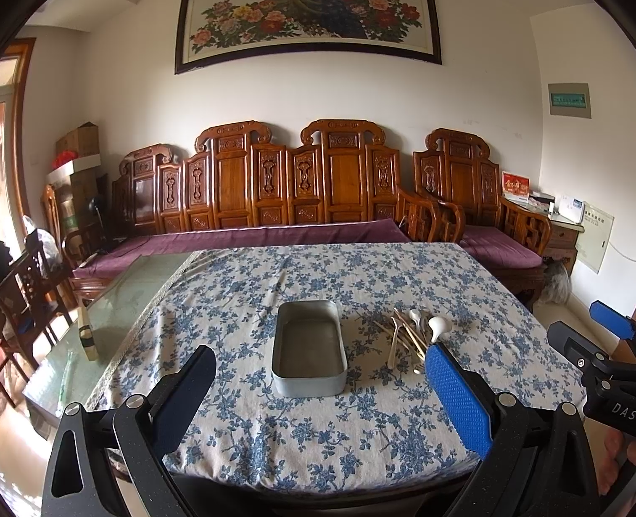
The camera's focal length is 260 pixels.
the empty metal tin at 309,349 camera depth (mm): 485
farther from camera (pixel 231,101 vs pixel 241,323): pixel 231,101
pixel 225,429 depth value (mm): 319
the floral tablecloth at 321,441 depth estimate (mm): 307
line length the floral tablecloth at 321,441 to pixel 300,150 (mm): 1516
further back: pixel 388,388 or pixel 283,161: pixel 283,161
depth of pixel 141,262 (mm): 887
